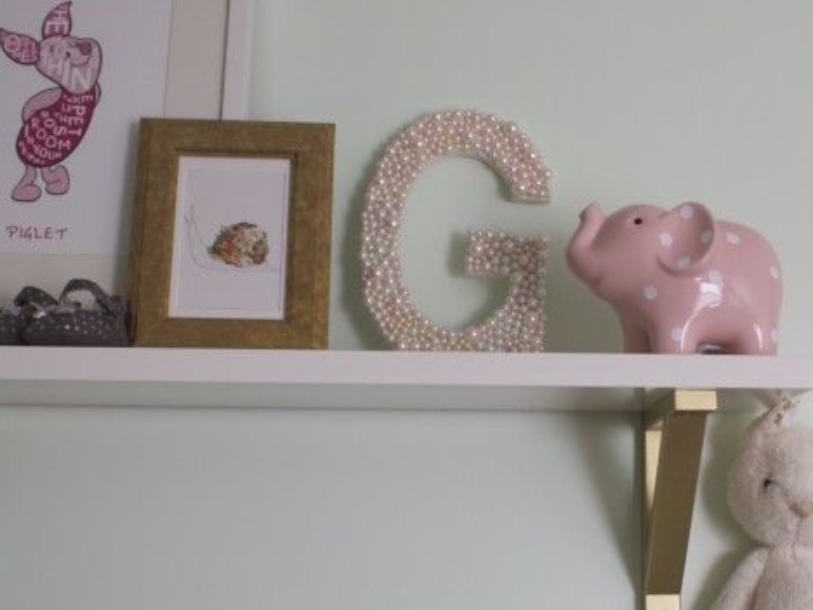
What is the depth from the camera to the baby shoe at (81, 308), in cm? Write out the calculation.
Edge pixels: (23, 326), (128, 326)
True span parallel to the image plane: about 7.7 cm
Span in pixels = 128 - 23 = 105 px
Focal length: about 1240 px
Depth = focal length * true span / span in pixels = 1240 * 7.7 / 105 = 90.9 cm
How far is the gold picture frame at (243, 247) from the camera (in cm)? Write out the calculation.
Edge pixels: (230, 121), (230, 348)
True span parallel to the image plane: about 17.9 cm
Span in pixels = 348 - 121 = 227 px
Depth = focal length * true span / span in pixels = 1240 * 17.9 / 227 = 97.8 cm
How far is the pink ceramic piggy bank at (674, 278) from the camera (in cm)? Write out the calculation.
Edge pixels: (567, 265), (780, 265)
True span parallel to the image plane: about 16.5 cm
Span in pixels = 780 - 567 = 213 px
Depth = focal length * true span / span in pixels = 1240 * 16.5 / 213 = 96.1 cm
